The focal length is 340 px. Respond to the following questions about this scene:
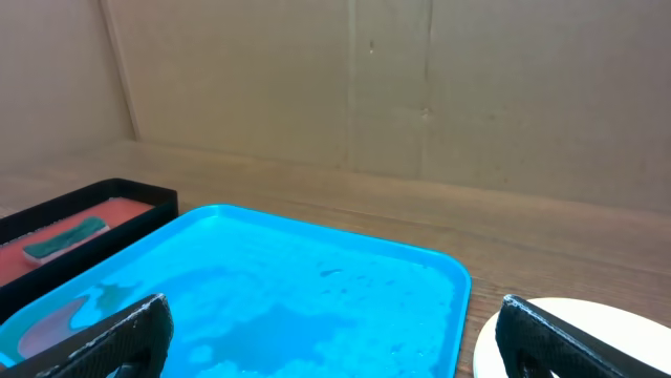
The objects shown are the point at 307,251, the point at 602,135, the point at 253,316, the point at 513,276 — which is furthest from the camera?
the point at 602,135

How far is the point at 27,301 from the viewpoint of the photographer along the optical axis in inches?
14.30

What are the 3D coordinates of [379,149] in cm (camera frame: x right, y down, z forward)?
(9.1, -7.4, 66.3)

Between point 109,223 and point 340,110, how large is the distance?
1.454ft

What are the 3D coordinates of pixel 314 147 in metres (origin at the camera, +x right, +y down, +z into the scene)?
(-0.039, -0.086, 0.730)

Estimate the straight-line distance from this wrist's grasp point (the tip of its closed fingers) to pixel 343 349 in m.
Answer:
0.24

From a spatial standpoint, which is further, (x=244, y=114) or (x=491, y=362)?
(x=244, y=114)

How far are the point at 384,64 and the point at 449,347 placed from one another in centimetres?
46.8

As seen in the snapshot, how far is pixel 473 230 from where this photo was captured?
0.47 m

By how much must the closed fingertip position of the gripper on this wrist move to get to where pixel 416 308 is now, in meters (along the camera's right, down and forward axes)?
(0.085, 0.087, 0.248)

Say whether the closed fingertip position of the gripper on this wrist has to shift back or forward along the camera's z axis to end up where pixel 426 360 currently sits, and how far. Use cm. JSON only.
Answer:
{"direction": "forward", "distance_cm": 19.4}

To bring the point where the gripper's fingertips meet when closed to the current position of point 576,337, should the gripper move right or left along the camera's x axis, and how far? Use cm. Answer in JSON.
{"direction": "right", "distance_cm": 4.9}

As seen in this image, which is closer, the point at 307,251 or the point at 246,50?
the point at 307,251

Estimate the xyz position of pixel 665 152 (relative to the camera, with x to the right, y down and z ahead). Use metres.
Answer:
(0.465, -0.049, 0.472)

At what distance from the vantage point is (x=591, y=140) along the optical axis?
1.652 feet

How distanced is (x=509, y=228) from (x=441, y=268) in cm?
15.3

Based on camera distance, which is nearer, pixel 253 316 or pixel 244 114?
pixel 253 316

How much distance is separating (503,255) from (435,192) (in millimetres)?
189

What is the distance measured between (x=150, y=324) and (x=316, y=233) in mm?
387

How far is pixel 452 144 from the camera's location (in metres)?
0.60

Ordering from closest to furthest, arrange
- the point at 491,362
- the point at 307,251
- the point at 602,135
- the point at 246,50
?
1. the point at 491,362
2. the point at 307,251
3. the point at 602,135
4. the point at 246,50

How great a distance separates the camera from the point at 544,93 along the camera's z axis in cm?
50.9

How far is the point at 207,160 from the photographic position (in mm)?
808

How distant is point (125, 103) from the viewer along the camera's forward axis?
0.97 m

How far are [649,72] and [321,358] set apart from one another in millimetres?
547

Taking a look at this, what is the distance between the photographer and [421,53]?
56.5cm

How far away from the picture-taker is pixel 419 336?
0.31 m
